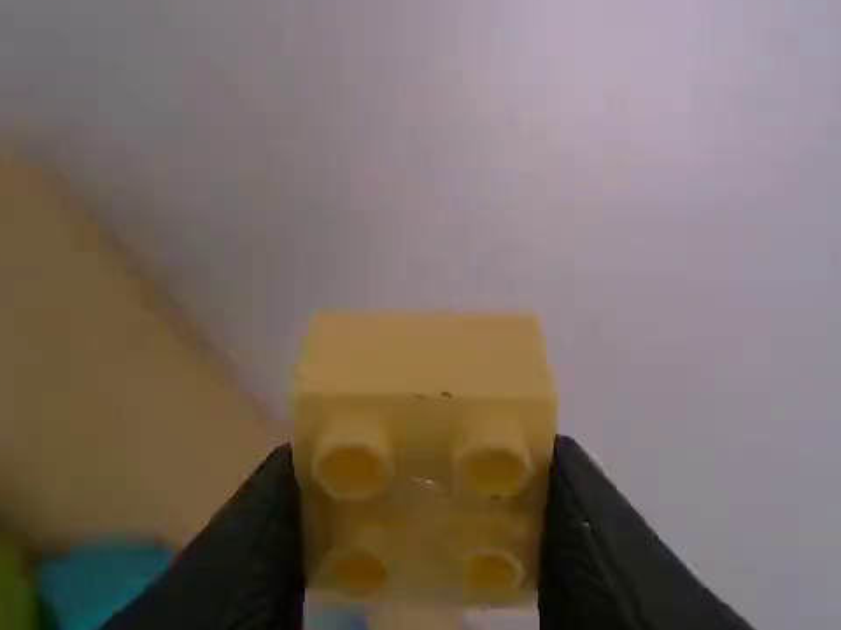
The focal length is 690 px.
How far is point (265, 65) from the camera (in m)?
0.175
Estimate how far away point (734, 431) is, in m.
0.215
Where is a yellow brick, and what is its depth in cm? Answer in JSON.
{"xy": [424, 371], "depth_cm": 8.5}
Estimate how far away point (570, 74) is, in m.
0.178
